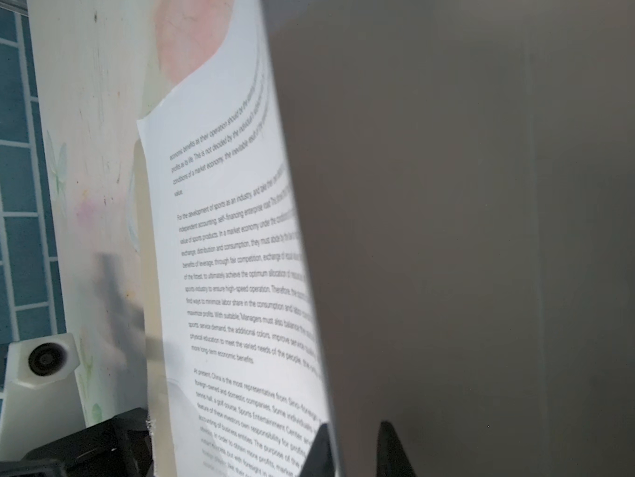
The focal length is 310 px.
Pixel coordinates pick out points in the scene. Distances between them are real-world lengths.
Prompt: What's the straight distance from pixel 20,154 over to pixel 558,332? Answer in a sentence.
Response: It's about 664 millimeters.

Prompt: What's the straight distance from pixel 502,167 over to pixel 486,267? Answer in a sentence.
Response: It's about 23 millimeters.

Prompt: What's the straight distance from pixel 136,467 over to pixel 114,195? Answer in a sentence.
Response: It's about 193 millimeters.

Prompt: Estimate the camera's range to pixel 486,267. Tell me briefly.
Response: Close to 75 millimeters.

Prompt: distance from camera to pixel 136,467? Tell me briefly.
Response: 214 millimeters, roughly.

